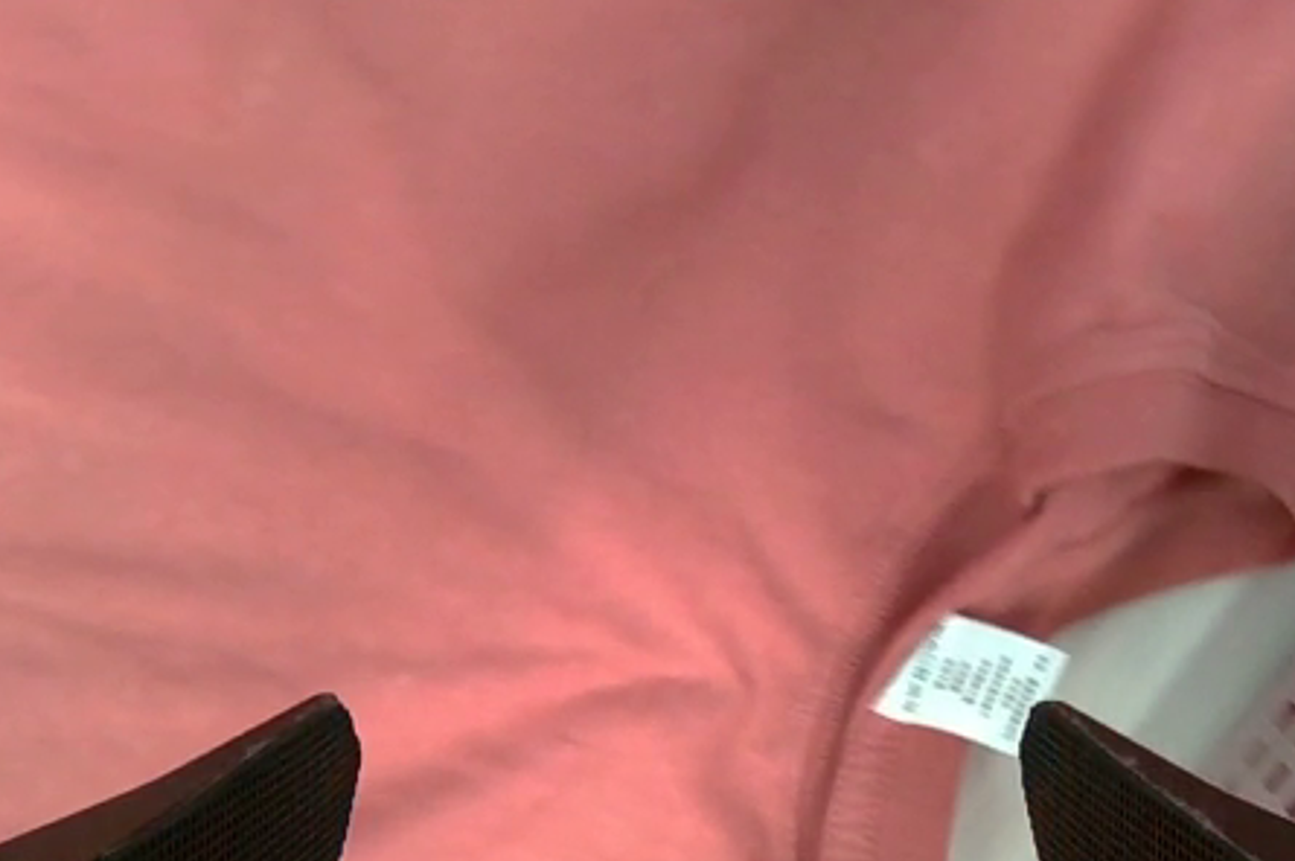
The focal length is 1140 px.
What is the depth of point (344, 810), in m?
0.14
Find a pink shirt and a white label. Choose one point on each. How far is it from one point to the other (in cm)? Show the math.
Pink shirt: at (528, 321), depth ≈ 22.7 cm
White label: at (973, 685), depth ≈ 24.8 cm
Offset in the image plane ≈ 11.9 cm
Depth offset = 24.8 - 22.7 = 2.1 cm
Total distance = √(offset in the image plane² + depth offset²) = √(11.9² + 2.1²) = 12.1 cm
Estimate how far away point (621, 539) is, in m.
0.24
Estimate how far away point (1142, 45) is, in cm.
21.8
